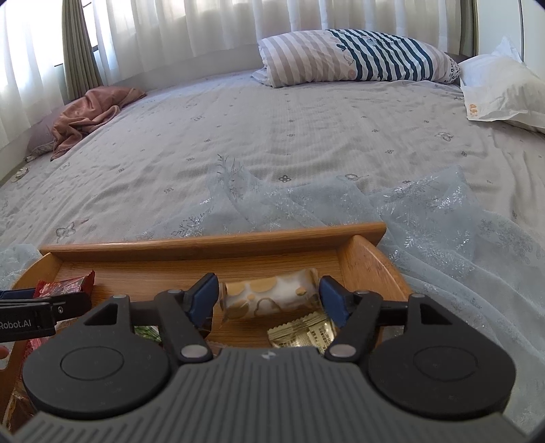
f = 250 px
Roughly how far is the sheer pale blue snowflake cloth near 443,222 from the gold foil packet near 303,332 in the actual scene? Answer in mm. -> 157
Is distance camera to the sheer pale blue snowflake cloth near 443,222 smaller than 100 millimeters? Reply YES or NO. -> NO.
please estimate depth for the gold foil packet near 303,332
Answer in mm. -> 143
